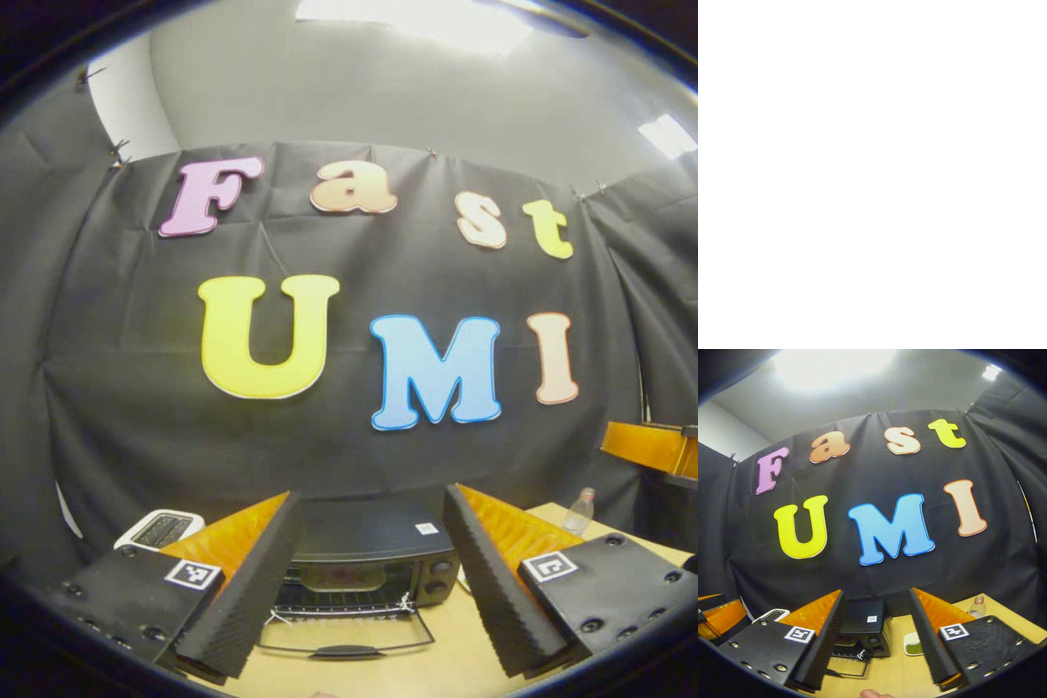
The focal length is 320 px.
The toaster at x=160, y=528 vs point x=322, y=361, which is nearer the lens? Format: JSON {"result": "toaster at x=160, y=528"}
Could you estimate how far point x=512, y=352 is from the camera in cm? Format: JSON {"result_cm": 78.8}
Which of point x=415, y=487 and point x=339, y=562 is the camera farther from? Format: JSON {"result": "point x=415, y=487"}
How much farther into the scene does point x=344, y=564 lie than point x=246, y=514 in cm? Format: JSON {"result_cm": 22.0}
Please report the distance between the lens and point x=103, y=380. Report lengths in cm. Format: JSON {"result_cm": 62.1}
